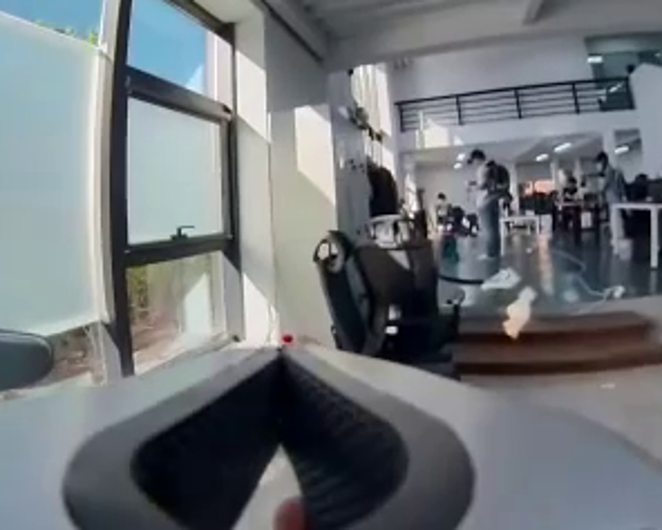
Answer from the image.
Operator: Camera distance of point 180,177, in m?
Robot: 1.65 m or so.
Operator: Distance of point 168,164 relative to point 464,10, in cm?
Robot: I'd say 265 cm.
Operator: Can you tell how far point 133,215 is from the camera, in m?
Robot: About 1.39 m from the camera.
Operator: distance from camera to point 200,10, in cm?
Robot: The depth is 155 cm.
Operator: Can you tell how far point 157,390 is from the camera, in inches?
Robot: Estimated at 3 in.
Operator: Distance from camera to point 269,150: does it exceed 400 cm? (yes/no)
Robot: No.
